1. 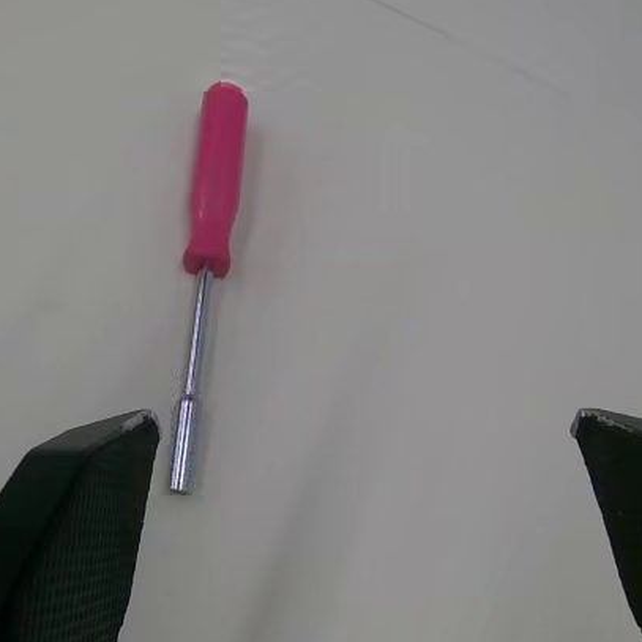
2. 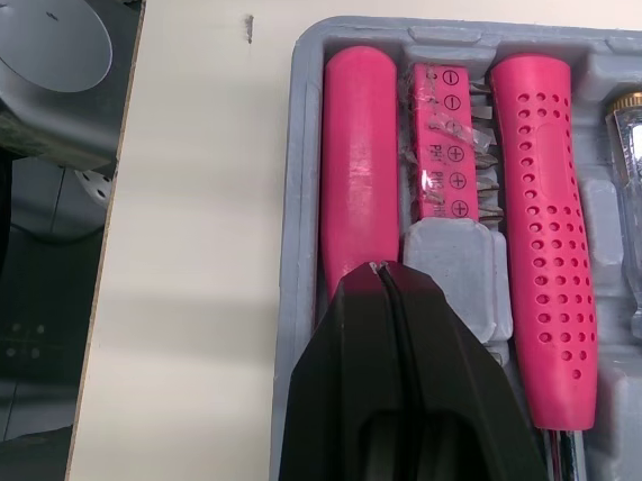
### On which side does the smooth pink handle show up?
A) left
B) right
B

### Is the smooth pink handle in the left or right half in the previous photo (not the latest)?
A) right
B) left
B

